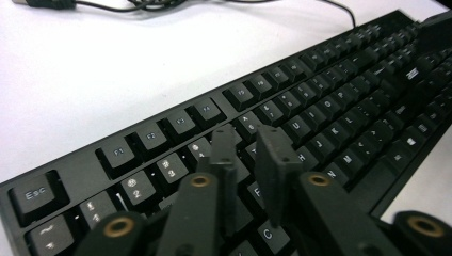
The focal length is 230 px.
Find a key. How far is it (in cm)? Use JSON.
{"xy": [38, 196], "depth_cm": 10.2}
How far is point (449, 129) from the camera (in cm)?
22.2
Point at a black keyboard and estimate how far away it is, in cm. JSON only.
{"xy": [355, 98], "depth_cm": 18.5}
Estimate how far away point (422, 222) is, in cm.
5.5
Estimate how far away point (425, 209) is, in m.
0.168
